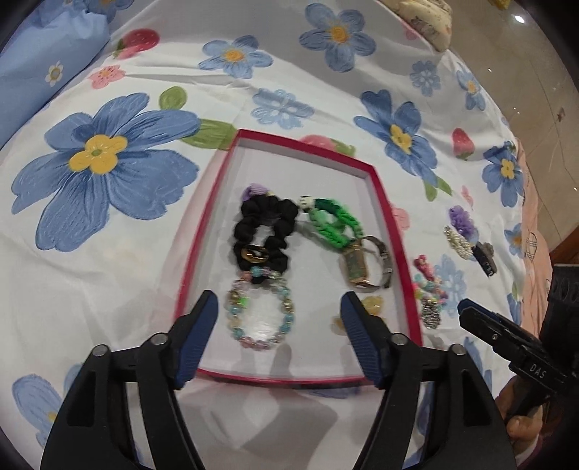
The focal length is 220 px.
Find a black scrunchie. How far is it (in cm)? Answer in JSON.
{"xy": [260, 208], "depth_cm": 21.0}
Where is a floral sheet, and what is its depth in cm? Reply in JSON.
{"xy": [101, 178], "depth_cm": 18.5}
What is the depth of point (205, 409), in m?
0.102
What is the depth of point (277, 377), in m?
0.145
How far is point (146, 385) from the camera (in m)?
0.050
